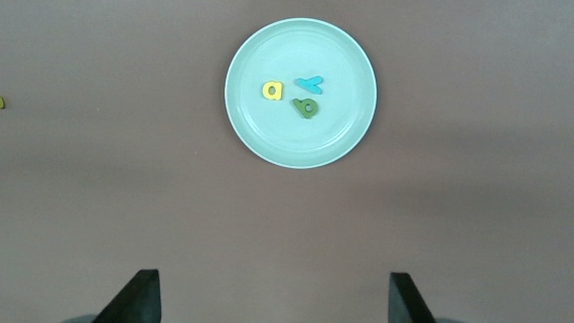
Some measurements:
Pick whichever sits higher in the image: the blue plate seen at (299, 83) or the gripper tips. the blue plate seen at (299, 83)
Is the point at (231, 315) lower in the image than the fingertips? yes
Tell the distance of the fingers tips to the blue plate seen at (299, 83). 15.1 in
